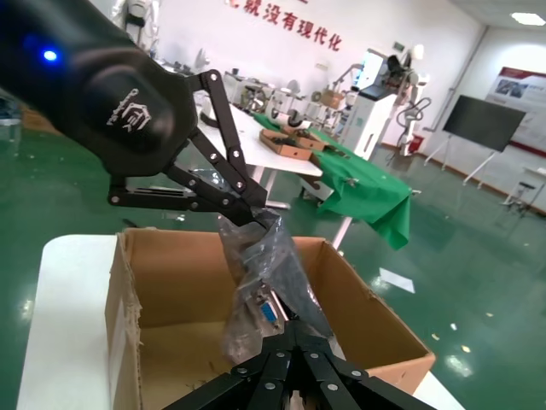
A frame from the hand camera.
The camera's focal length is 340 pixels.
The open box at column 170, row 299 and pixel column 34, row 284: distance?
1.35 metres
